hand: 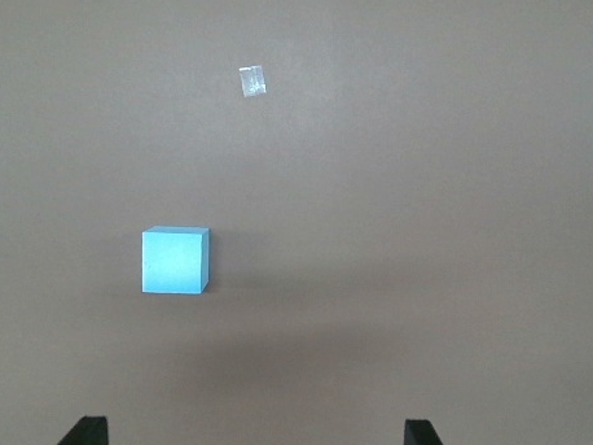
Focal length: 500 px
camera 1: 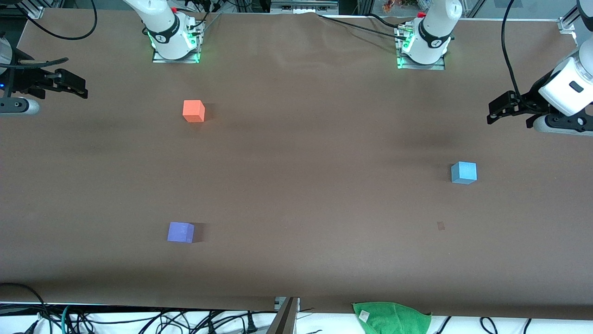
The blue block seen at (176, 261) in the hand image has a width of 6.6 centimetres.
